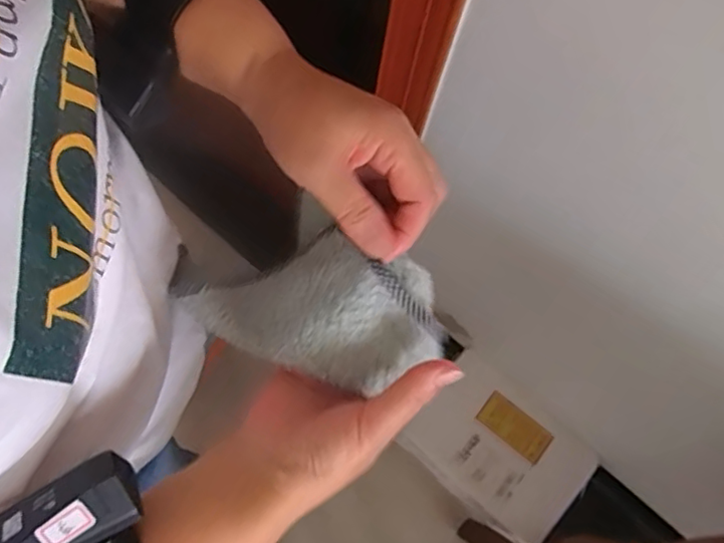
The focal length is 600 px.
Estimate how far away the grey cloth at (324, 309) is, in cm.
34.7
